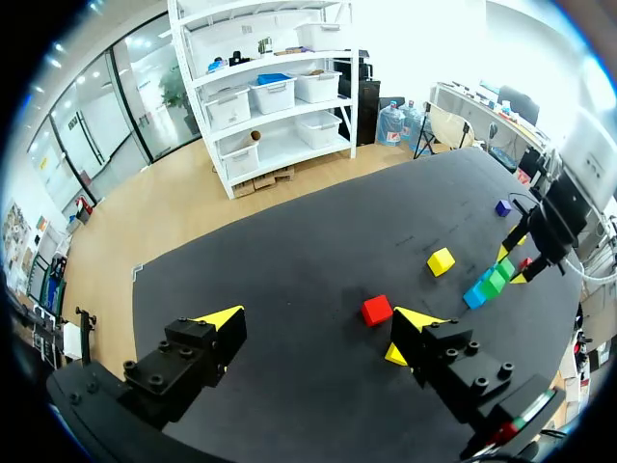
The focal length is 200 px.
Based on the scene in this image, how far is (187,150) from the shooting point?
222.8 cm

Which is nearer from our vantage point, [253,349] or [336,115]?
[253,349]

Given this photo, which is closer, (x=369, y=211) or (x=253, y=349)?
(x=253, y=349)

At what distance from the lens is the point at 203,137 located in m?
1.059

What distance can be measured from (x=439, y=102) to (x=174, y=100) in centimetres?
373.3

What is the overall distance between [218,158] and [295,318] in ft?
4.374

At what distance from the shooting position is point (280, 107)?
1165 mm

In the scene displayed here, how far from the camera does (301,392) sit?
0.203 m

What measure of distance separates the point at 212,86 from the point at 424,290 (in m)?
1.808

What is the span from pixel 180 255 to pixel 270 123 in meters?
1.767

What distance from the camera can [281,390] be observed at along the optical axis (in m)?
0.204

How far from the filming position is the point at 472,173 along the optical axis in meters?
0.456

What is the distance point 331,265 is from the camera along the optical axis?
1.026ft

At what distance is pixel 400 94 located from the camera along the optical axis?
1.827m

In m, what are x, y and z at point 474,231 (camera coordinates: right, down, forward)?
(0.329, -0.008, 0.333)

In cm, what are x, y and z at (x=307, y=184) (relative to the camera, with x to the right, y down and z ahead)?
(-8.5, -40.1, 156.7)

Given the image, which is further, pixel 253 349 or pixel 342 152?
pixel 342 152

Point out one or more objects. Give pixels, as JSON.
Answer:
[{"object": "purple cube", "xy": [501, 206]}]
